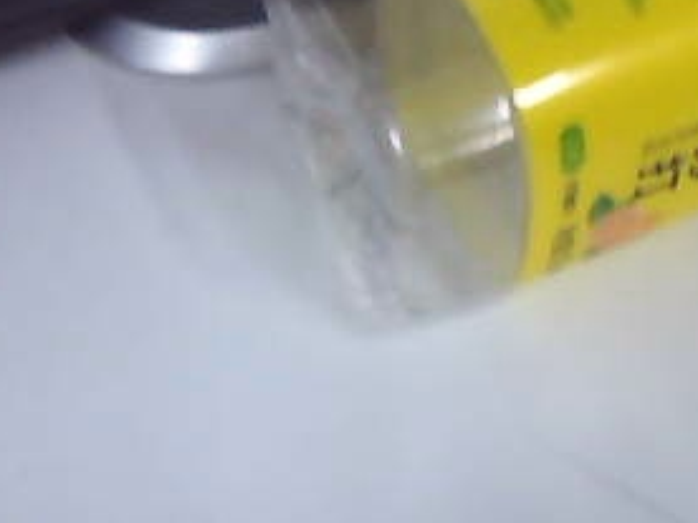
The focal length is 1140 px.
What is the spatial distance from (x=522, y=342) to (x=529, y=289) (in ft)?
0.040

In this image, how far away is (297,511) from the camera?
0.194 metres

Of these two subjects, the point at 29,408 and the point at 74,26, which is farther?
the point at 74,26

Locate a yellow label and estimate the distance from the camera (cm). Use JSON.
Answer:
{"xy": [661, 39], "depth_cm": 17.8}

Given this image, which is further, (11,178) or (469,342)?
(11,178)

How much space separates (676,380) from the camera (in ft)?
0.671

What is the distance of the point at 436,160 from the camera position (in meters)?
0.177

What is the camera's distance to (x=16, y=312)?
219 mm

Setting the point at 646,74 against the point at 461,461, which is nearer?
the point at 646,74

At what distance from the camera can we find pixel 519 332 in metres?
0.212

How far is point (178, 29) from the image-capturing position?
248 millimetres

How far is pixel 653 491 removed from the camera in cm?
19.2

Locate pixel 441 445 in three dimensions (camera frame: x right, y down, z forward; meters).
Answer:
(0.016, 0.032, 0.200)

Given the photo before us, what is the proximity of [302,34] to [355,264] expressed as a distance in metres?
0.045

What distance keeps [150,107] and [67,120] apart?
16 mm

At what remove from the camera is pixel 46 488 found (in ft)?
0.653

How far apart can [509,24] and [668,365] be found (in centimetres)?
7.1

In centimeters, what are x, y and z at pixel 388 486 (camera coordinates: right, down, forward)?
(0.6, 3.8, 19.6)
